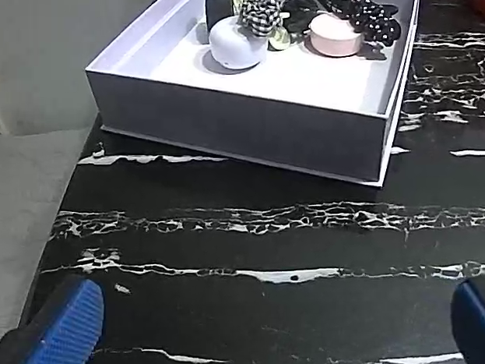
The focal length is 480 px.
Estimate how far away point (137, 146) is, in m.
0.361
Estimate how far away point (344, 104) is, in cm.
37.7
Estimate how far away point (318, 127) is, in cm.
29.8
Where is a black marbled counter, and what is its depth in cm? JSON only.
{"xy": [294, 266], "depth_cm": 27.6}
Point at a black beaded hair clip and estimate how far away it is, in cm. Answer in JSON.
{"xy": [356, 5], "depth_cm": 41.5}
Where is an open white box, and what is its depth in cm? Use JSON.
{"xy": [247, 118], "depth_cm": 31.4}
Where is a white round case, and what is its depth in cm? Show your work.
Location: (235, 44)
Edges: (210, 29), (259, 63)
Size in pixels = sqrt((259 - 210)^2 + (63 - 29)^2) = 60 px
Physical size ≈ 5.2 cm
Depth = focal length * physical size / size in pixels = 480 * 5.2 / 60 = 41.6 cm
